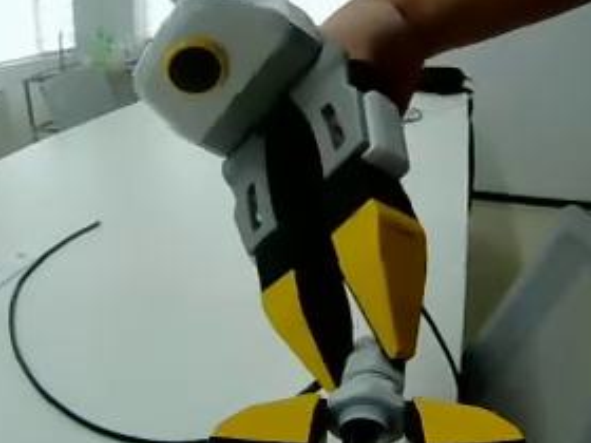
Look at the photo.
Estimate the camera's range to point 378,264. Report lengths in inches. Roughly is fine.
Answer:
Approximately 5 inches
Now find how far point 264,330 is from point 450,140. Report lengths in inches. Roughly is fine.
Answer:
Approximately 29 inches
Camera distance of point 450,140? Report lengths in inches. Roughly is fine.
Answer:
Approximately 39 inches
dist point 452,218 to point 511,256? Report lengths in inches. Roughly is fine.
Answer:
Approximately 62 inches
closest to cam between point 378,361 and point 452,218?
Answer:
Point 378,361
Work out whether point 511,256 or point 264,330 is the more distant one.
Answer:
Point 511,256
Camera-to-point 174,159 range? Report lengths in inches. Roughly is fine.
Answer:
Approximately 38 inches
Please give distance of point 378,361 from point 378,264. Report lengths in inches. Roughly is fine.
Answer:
Approximately 1 inch
